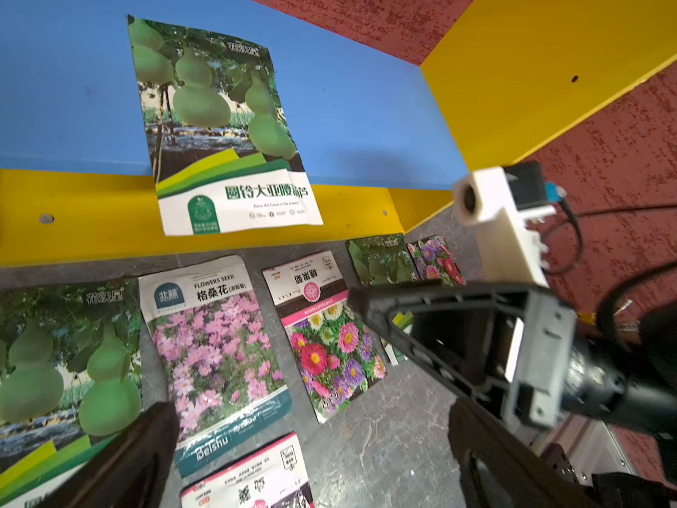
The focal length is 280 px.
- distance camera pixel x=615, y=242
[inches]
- 23.1 inches
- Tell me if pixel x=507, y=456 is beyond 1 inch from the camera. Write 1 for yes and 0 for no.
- 1
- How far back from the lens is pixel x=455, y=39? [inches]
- 15.8 inches
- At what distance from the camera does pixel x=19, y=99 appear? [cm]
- 13.8 centimetres
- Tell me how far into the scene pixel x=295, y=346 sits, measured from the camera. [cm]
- 32.4 centimetres
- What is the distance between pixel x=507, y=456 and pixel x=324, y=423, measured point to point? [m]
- 0.278 metres
